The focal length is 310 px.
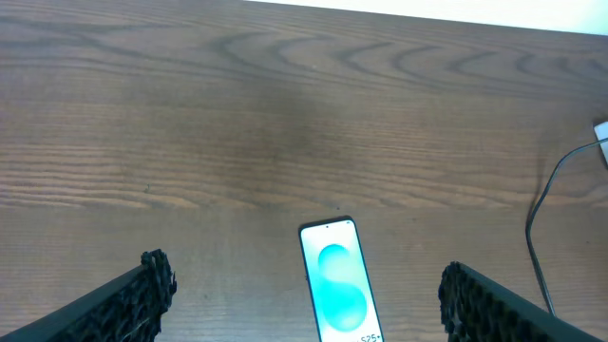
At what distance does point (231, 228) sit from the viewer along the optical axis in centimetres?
38.9

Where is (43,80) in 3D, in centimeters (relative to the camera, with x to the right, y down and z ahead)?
(-36.0, -12.4, 41.7)

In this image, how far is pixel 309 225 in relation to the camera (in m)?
0.405

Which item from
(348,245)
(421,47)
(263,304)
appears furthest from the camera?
(421,47)

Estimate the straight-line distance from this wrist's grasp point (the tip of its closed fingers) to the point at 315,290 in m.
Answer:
0.300

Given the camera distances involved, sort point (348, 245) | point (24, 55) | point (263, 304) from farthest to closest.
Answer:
point (24, 55)
point (348, 245)
point (263, 304)

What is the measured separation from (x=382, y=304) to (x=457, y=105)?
0.336 m

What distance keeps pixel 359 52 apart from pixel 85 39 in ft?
1.367

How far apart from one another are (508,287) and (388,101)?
315 millimetres

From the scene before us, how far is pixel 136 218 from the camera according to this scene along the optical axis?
37.6cm

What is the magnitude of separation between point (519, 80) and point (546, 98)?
2.23 inches

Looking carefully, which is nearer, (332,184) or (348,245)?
(348,245)

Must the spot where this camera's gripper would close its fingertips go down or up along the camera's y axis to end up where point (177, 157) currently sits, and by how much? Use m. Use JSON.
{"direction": "up", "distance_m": 0.052}

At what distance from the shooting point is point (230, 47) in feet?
1.569

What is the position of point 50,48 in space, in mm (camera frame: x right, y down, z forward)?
(-363, -174, 434)

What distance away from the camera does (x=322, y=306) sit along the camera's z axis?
36.9 cm

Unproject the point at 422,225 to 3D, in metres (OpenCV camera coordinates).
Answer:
(0.161, 0.076, 0.428)

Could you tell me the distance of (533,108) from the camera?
52.8cm

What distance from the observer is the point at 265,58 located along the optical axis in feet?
1.576

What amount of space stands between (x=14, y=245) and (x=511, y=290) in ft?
2.033

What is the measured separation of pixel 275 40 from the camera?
494mm

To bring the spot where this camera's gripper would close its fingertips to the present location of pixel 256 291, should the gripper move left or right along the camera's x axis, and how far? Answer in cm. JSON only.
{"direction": "left", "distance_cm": 5.8}

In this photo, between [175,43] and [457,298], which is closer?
[457,298]

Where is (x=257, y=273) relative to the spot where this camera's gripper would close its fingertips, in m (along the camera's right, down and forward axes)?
(-0.058, 0.091, 0.281)

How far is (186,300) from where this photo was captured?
355mm

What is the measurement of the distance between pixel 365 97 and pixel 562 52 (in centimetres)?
42.6

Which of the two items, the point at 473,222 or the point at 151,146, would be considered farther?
the point at 473,222
